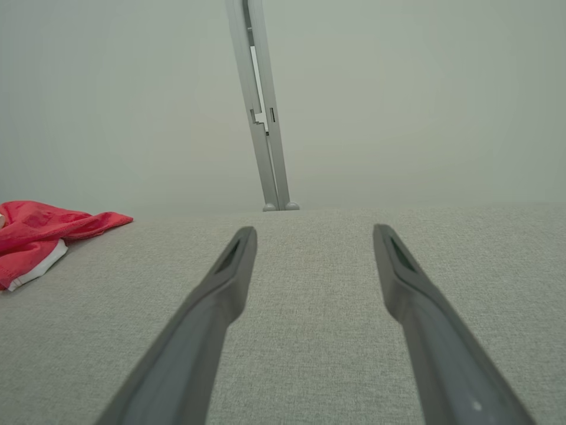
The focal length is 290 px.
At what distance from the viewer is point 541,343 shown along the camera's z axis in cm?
20.6

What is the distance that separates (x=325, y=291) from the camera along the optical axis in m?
0.29

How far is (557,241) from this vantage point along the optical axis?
0.31 metres

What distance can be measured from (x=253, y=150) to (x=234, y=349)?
1.972 feet

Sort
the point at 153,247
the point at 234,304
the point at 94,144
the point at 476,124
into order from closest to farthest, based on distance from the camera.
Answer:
the point at 234,304 → the point at 153,247 → the point at 476,124 → the point at 94,144

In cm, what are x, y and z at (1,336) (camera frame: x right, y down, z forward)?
(-29.7, 13.0, 31.3)

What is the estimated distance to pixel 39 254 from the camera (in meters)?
0.41

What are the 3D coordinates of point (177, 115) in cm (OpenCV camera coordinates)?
(-27.2, -25.1, 77.5)

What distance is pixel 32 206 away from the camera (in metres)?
0.48

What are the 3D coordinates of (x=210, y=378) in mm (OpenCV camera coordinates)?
(-17, 38, 68)

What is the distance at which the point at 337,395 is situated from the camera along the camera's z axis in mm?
202

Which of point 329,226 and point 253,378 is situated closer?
point 253,378

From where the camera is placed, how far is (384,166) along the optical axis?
0.73 metres

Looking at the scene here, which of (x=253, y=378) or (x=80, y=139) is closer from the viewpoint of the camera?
(x=253, y=378)

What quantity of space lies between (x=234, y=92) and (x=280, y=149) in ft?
0.58

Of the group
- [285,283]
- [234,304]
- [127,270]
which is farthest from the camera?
[127,270]

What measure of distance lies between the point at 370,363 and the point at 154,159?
0.80m

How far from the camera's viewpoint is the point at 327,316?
0.26 metres

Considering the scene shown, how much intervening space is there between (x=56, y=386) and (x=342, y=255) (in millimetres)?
293

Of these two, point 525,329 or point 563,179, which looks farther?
point 563,179

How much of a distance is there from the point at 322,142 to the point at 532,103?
0.48 m

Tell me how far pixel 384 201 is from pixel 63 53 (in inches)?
35.92

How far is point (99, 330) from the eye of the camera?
29.6 cm
